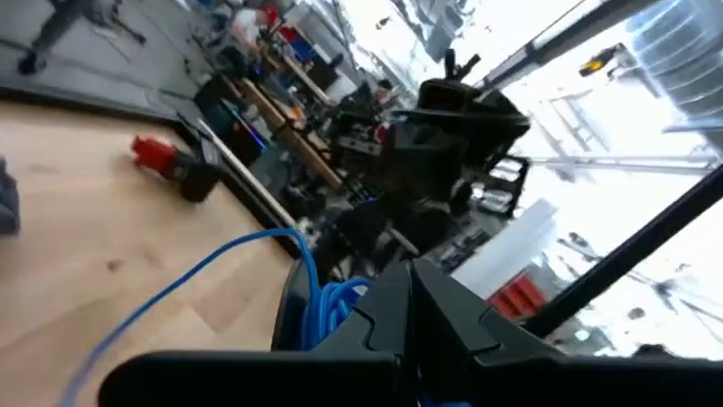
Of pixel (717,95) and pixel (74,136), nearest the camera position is pixel (74,136).
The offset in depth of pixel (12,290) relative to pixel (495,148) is -9.7 cm.
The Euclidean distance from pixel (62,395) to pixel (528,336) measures 28.9 cm.
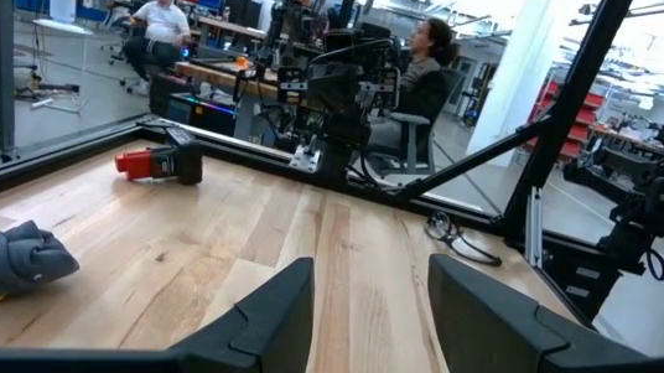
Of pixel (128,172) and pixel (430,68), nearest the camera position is pixel (128,172).
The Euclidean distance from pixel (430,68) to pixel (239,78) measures 117.4 cm.
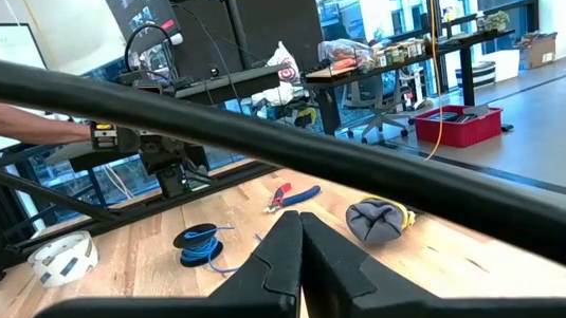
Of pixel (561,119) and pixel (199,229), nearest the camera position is pixel (199,229).
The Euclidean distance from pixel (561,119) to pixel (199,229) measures 324.2 cm.
